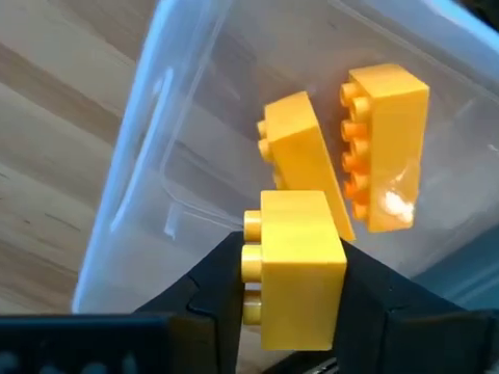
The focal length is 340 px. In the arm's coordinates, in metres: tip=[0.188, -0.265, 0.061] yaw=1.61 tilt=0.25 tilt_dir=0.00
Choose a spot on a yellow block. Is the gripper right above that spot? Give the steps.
Yellow block: at (298, 267)
Going straight down, the gripper lands at: (282, 244)
Gap right in the picture ≈ 0.002 m
Gap up in the picture ≈ 0.016 m (as if seen from straight overhead; perspective puts the point's pixel below the landing spot)
Picture right, in the arm's axes = (cos(yaw), sin(yaw)) = (cos(1.61), sin(1.61)) = (-0.039, 0.999)
Picture up, in the arm's axes = (-sin(yaw), cos(yaw)) = (-0.999, -0.039)
Move = gap right × picture right + gap up × picture up = 0.002 × (-0.039, 0.999) + 0.016 × (-0.999, -0.039) = (-0.016, 0.001) m
Target = tip + move = (0.188, -0.265) + (-0.016, 0.001) = (0.172, -0.264) m
Length of the move = √((-0.016)² + 0.001²) = 0.016 m
Lined up (within 0.02 m)? 0.016 < 0.02, so yes
